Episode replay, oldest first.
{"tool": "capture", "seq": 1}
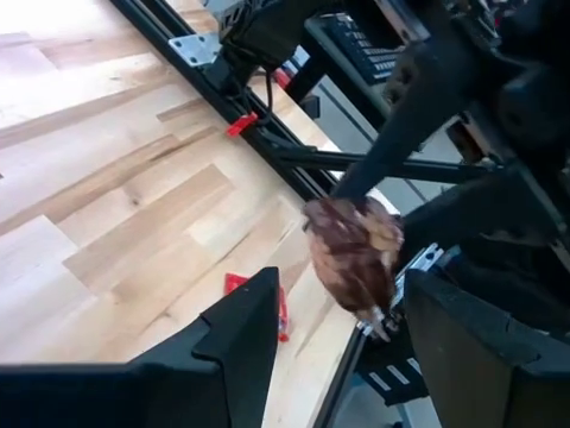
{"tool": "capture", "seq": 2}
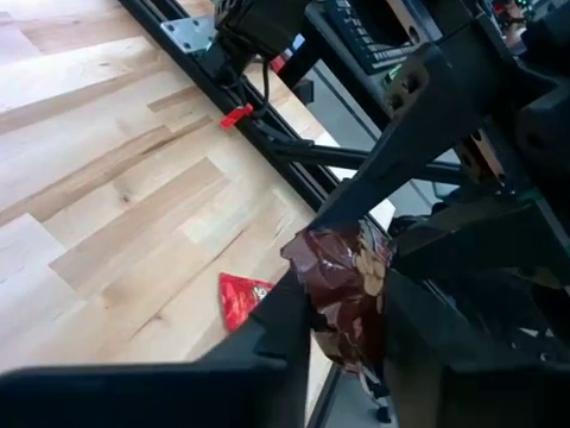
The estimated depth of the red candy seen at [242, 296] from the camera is 402 millimeters.
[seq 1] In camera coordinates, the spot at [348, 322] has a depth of 483 millimeters.
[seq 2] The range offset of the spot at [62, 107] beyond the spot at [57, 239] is 62 millimeters.
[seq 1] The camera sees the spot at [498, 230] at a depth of 133 millimeters.
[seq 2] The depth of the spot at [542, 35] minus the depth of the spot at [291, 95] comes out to -557 millimeters.
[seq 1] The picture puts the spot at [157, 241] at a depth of 392 millimeters.
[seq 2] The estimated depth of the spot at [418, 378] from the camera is 66 millimeters.
